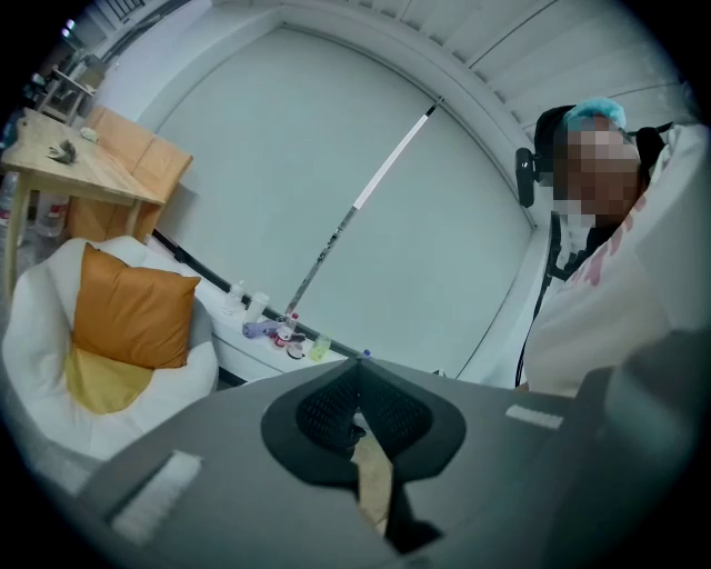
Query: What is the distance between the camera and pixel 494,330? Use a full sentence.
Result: Pixel 494,330 appears at a camera distance of 141.4 centimetres.
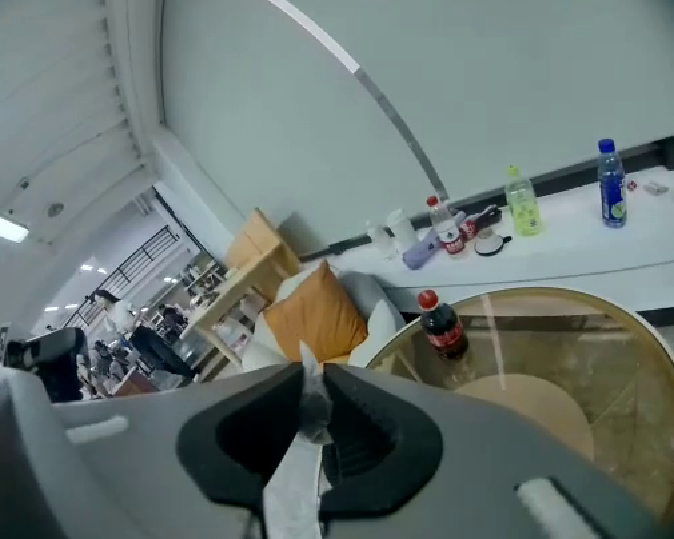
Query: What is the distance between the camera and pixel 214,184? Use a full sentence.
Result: Pixel 214,184 appears at a camera distance of 170.7 centimetres.
